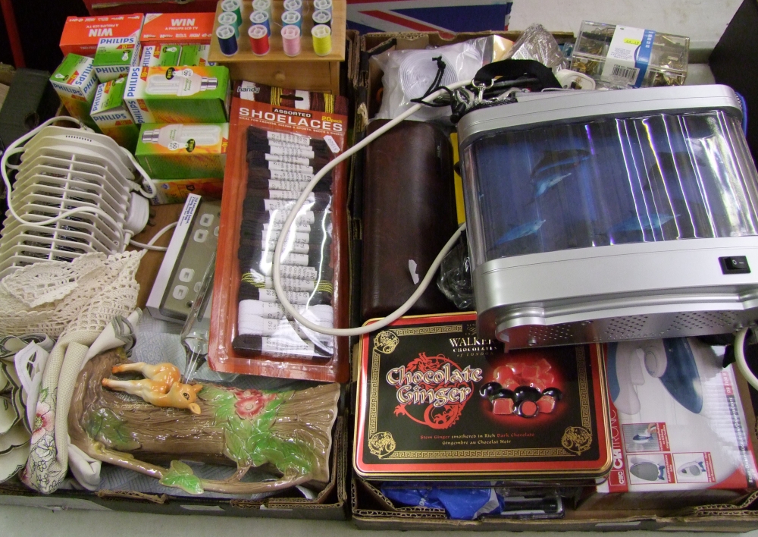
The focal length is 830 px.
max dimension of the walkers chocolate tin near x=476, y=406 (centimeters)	21.7
